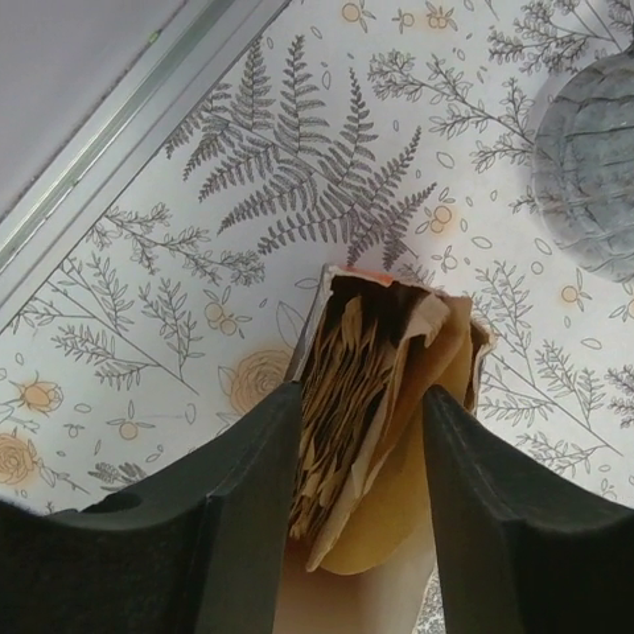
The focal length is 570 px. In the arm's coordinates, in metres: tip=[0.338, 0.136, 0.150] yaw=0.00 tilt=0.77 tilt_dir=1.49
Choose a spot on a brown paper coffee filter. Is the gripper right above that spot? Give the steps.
Brown paper coffee filter: pixel (394, 507)
Spot straight below the gripper: (358, 376)
Offset right in the picture ~ 0.012 m
Offset up in the picture ~ -0.042 m
Picture right, in the arm's axes = (cos(yaw), sin(yaw)) = (cos(0.00), sin(0.00)) = (1.000, 0.000)
Picture up, in the arm's axes = (-sin(yaw), cos(yaw)) = (0.000, 1.000)
Move = offset right * picture right + offset up * picture up = 0.012 * (1.000, 0.000) + (-0.042) * (0.000, 1.000) = (0.012, -0.042) m
Goal = tip + move = (0.338, 0.136) + (0.012, -0.042) = (0.350, 0.094) m
Length of the move = sqrt(0.012**2 + (-0.042)**2) = 0.044 m
Lined up (within 0.02 m)? 0.044 >= 0.02, so no
